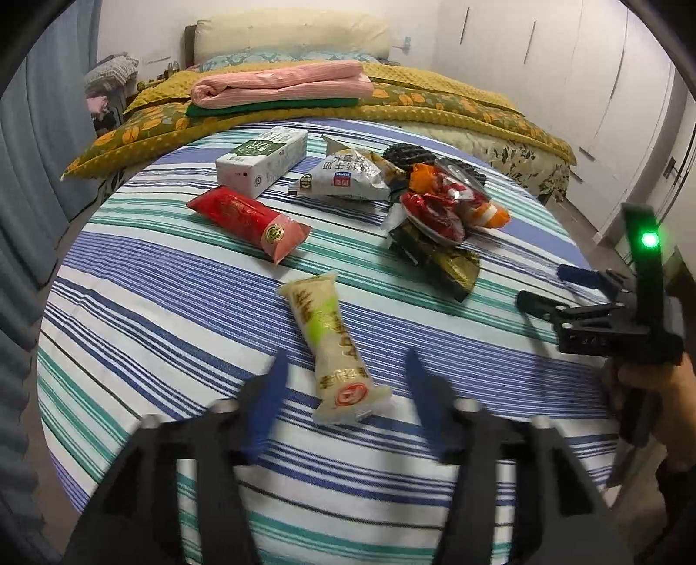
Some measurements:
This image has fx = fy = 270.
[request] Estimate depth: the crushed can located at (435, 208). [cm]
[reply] The depth is 16.2 cm.
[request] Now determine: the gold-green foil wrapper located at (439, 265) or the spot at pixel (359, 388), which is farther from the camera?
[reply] The gold-green foil wrapper located at (439, 265) is deeper.
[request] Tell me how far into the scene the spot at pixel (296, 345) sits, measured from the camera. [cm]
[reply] 15.7 cm or so.
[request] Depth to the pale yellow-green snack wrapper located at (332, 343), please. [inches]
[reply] I'd say 5.3 in.
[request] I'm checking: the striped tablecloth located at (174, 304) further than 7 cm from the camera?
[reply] yes
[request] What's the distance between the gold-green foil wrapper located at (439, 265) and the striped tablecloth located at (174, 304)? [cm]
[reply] Somewhere around 19.4 cm.
